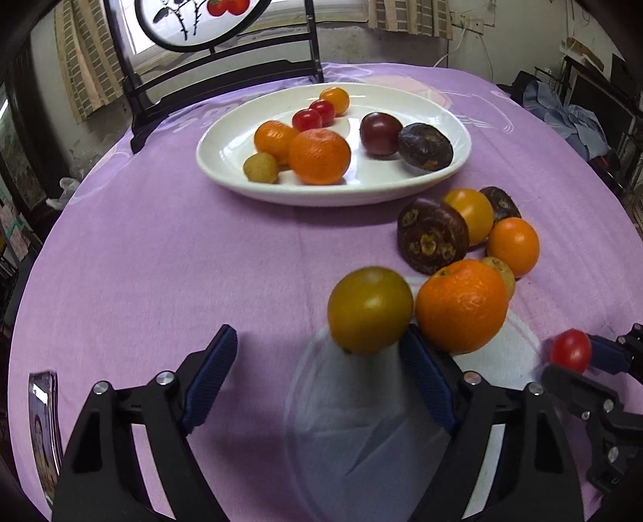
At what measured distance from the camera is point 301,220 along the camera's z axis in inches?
6.56

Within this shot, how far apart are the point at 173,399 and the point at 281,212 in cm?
14.0

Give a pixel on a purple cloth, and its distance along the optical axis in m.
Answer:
(161, 261), 0.160 m

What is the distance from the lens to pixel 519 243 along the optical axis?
0.107 meters

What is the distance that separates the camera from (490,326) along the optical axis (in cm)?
8.1

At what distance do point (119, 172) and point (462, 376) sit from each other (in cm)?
44.0

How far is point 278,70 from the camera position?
325 mm

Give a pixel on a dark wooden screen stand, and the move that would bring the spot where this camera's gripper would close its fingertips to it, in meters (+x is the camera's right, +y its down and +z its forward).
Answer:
(225, 84), offset (-0.163, -0.353, 0.199)

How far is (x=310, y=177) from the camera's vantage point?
161mm

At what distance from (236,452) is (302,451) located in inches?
1.28

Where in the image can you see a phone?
(42, 434)

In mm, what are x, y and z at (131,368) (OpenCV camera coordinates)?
(-119, 66, 114)

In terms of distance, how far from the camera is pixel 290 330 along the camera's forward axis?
12.5cm

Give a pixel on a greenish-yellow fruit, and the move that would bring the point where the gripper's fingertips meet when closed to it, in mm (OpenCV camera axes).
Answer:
(370,310), offset (21, -17, -36)

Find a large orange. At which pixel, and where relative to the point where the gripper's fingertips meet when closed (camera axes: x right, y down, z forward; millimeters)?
(461,306), offset (56, -18, -47)

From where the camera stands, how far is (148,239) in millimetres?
175

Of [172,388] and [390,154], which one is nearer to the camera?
[172,388]

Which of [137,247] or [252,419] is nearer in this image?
[252,419]

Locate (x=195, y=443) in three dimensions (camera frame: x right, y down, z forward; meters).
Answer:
(-0.063, 0.093, 0.091)

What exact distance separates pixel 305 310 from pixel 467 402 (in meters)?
0.091

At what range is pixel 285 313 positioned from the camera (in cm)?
13.0

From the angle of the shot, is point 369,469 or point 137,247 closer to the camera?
point 369,469
